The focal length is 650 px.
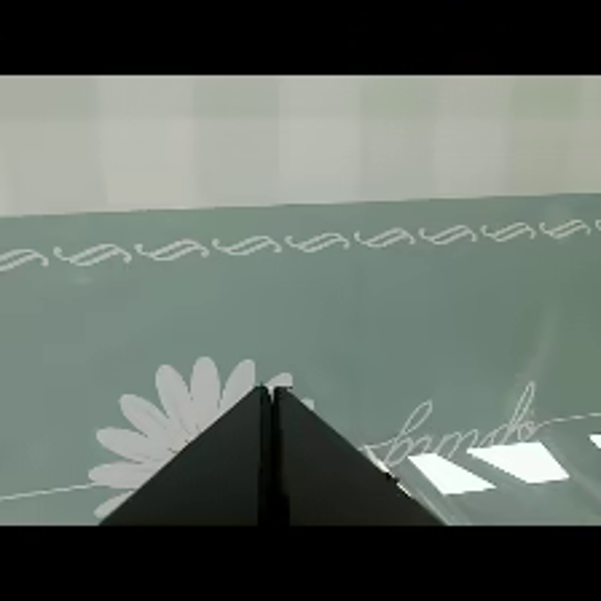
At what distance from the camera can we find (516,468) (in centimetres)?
38.1

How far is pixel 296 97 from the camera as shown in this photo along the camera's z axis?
0.956 ft

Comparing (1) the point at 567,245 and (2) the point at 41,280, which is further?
(1) the point at 567,245

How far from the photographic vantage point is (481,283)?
342mm

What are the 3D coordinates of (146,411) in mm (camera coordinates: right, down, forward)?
(-65, 49, 311)

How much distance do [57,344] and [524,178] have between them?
245mm

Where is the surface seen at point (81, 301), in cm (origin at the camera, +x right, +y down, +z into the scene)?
(-8.9, -0.4, 28.9)

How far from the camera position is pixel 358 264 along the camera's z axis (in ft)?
1.05

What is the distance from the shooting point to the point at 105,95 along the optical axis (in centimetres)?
27.0

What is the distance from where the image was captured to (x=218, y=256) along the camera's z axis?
0.30 m

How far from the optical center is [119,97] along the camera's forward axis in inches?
10.69

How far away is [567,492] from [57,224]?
33.3cm

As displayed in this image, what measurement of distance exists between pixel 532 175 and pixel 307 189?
122 millimetres

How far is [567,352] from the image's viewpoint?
368 millimetres

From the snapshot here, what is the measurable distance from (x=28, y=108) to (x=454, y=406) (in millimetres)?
260

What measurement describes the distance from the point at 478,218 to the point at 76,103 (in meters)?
0.20

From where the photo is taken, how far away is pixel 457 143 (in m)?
0.32

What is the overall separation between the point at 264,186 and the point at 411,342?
11.5cm

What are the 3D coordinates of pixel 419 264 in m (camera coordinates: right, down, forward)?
(0.071, -0.024, 0.330)
